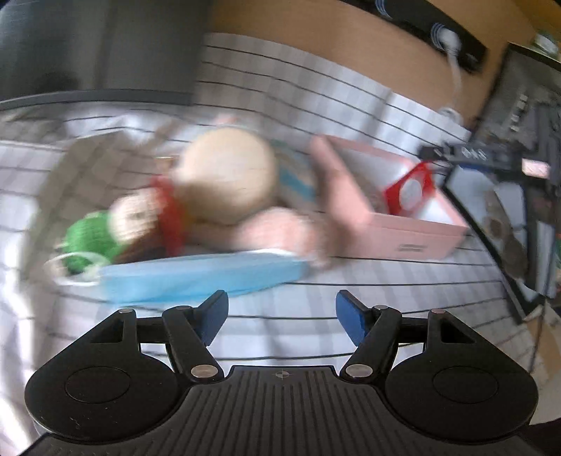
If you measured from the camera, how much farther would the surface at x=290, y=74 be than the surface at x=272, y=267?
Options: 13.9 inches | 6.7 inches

6.7 inches

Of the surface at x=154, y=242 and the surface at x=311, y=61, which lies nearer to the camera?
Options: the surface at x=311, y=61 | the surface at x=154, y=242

the surface at x=154, y=242

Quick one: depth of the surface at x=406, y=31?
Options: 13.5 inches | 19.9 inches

13.5 inches

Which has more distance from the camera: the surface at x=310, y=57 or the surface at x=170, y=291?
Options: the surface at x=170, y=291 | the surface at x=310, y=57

the surface at x=310, y=57

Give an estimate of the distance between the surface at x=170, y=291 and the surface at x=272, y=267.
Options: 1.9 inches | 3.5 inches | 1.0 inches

3.5 inches

